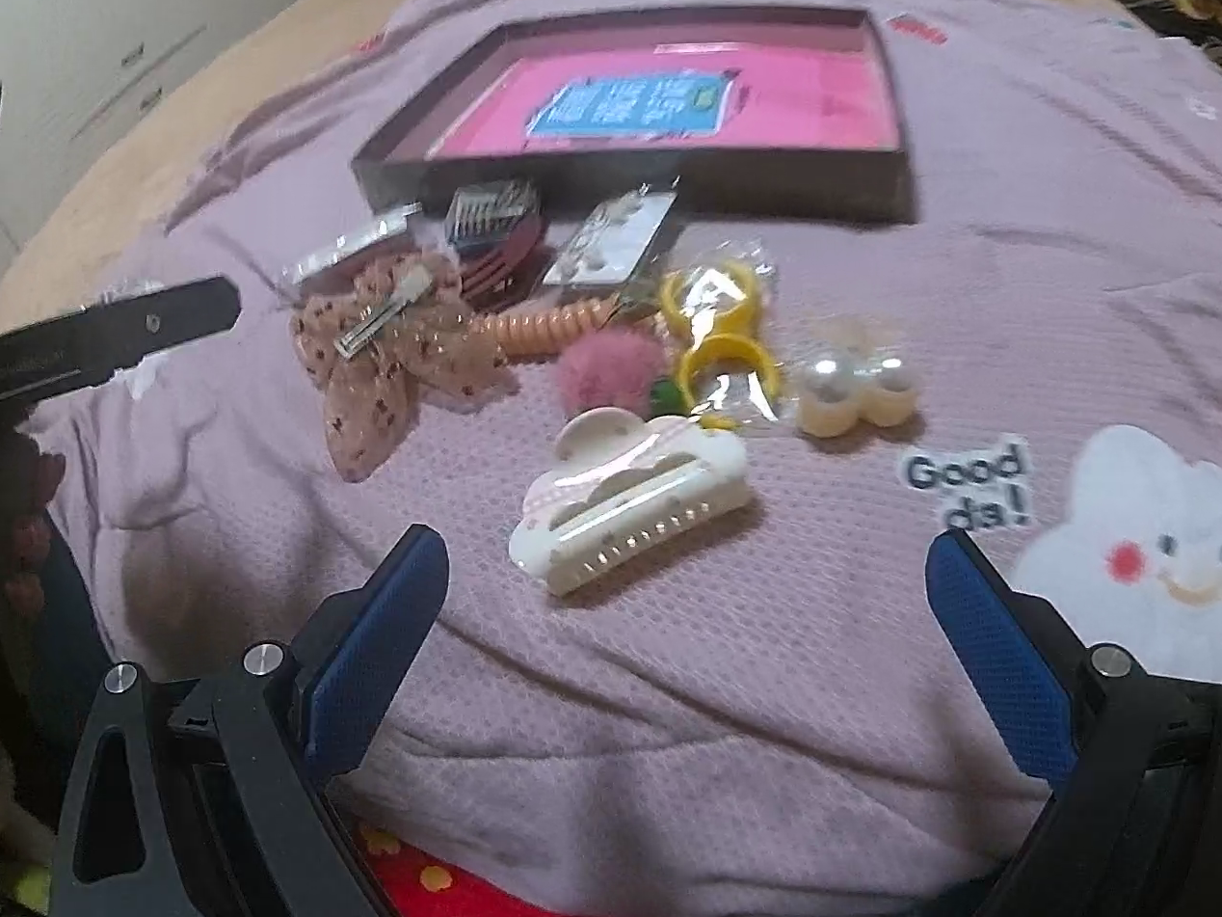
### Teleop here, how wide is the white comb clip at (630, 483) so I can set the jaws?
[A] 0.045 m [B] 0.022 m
[A] 0.045 m

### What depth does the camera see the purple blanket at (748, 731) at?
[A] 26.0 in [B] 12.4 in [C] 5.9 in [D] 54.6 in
[C] 5.9 in

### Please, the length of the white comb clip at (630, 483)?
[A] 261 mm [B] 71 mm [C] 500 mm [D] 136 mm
[B] 71 mm

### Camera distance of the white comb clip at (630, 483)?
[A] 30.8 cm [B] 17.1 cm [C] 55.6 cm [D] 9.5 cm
[B] 17.1 cm

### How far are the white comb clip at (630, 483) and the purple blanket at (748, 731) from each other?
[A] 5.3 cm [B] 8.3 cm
[B] 8.3 cm

